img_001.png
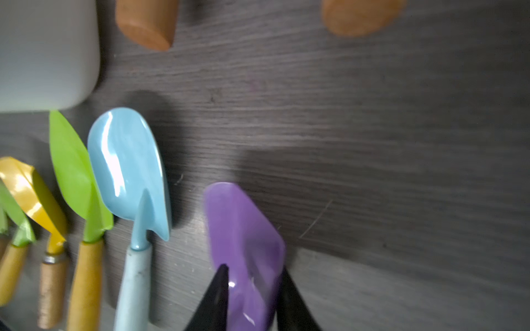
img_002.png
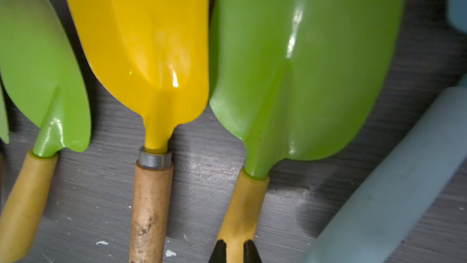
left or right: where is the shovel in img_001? Left
